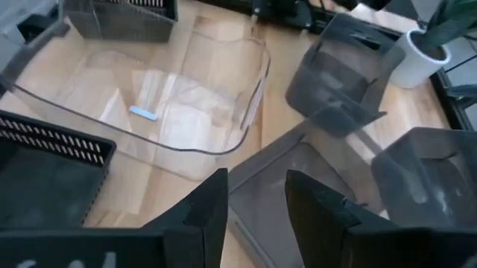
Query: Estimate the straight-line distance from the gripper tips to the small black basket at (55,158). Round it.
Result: 28 cm
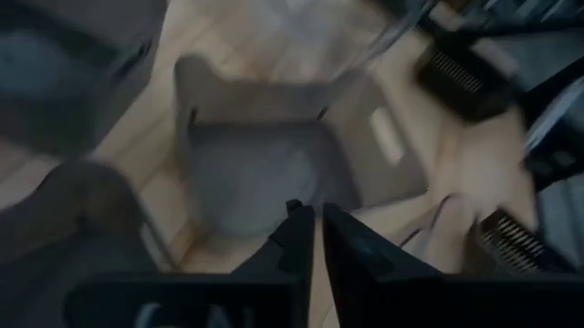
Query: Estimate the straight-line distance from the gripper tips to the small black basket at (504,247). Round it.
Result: 35 cm
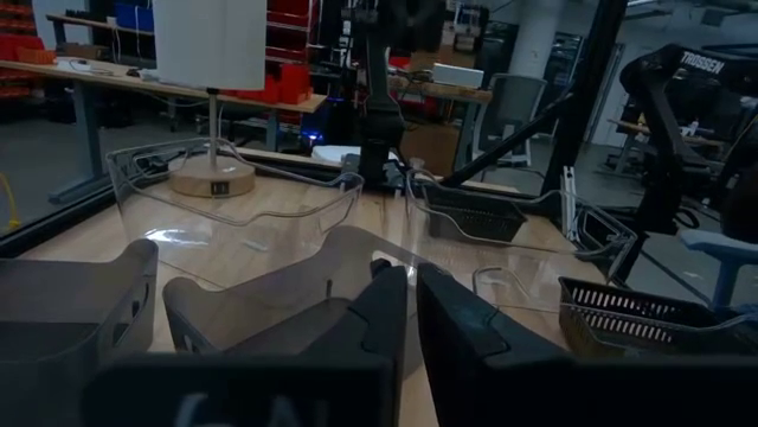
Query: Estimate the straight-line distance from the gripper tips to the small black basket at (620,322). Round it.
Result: 39 cm
